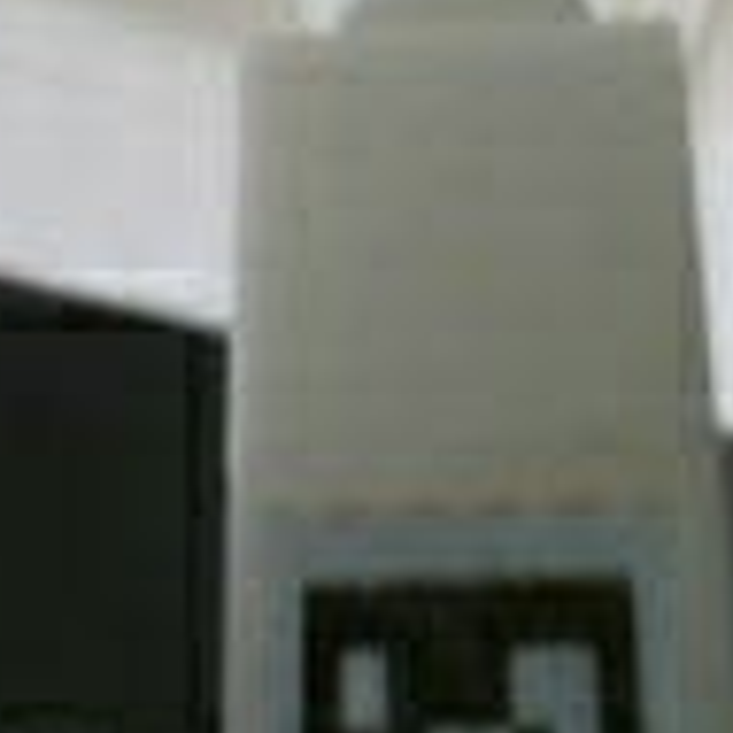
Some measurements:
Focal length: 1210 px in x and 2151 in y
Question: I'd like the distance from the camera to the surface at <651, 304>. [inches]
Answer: It's roughly 2.9 in from the lens.

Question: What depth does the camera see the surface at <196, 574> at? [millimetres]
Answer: Around 224 mm.

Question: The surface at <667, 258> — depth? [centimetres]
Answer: It's 7.4 cm away.

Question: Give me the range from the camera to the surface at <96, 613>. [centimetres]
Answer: It's about 23.3 cm away.

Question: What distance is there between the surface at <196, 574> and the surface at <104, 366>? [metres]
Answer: Straight line: 0.038 m.

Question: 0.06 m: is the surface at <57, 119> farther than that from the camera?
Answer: yes

